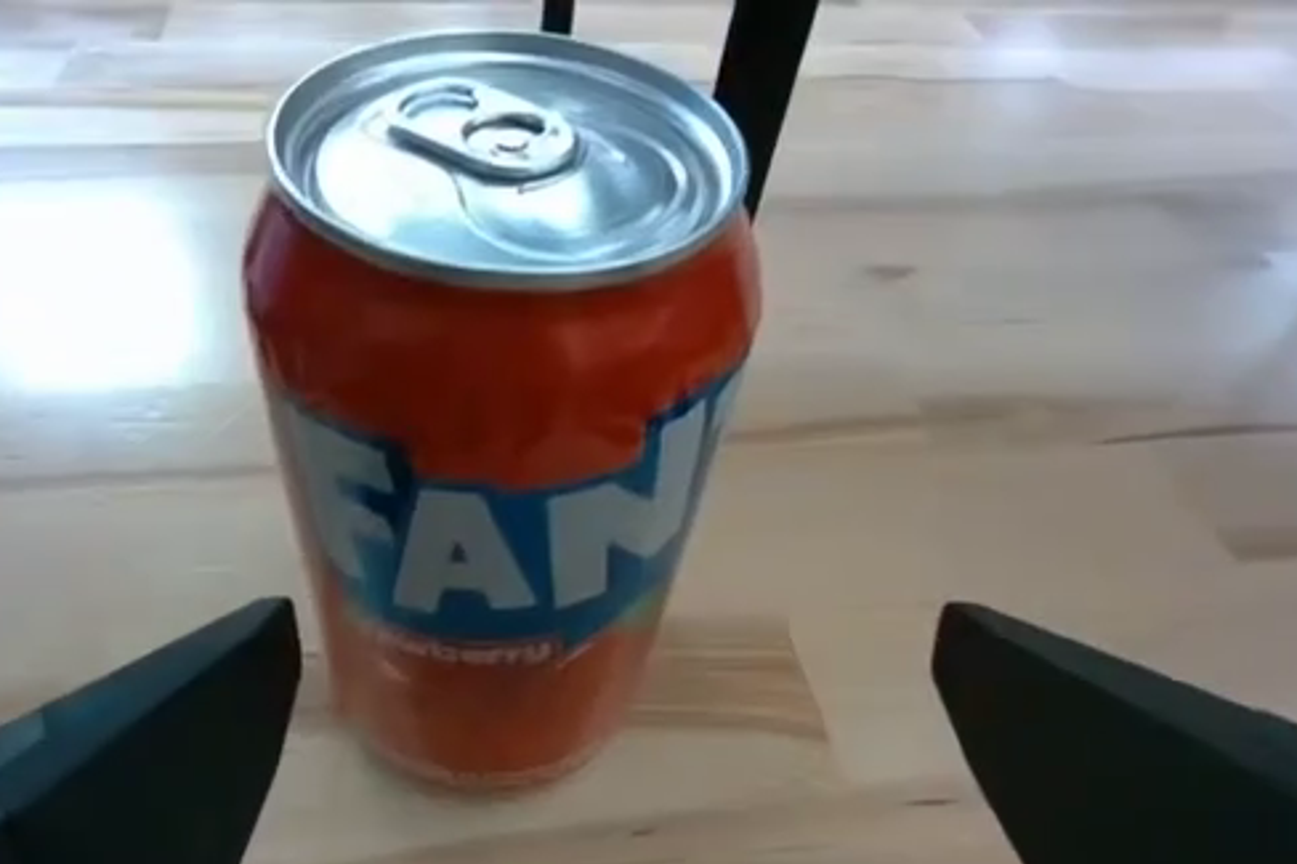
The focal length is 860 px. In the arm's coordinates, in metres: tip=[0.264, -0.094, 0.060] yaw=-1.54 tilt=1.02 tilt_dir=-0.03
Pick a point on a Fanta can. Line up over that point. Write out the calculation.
Fanta can: pixel (500, 400)
Spot straight below the gripper: (553, 824)
Gap right in the picture: about -0.017 m
Gap up in the picture: about 0.017 m
Picture right, in the arm's axes = (cos(yaw), sin(yaw)) = (cos(-1.54), sin(-1.54)) = (0.031, -1.000)
Picture up, in the arm's axes = (-sin(yaw), cos(yaw)) = (1.000, 0.031)
Move = gap right * picture right + gap up * picture up = -0.017 * (0.031, -1.000) + 0.017 * (1.000, 0.031) = (0.016, 0.018) m
Target = tip + move = (0.264, -0.094) + (0.016, 0.018) = (0.280, -0.076) m
Length of the move = sqrt(0.016^2 + 0.018^2) = 0.024 m
Lined up to begin with (within 0.02 m)? 0.024 >= 0.02, so no
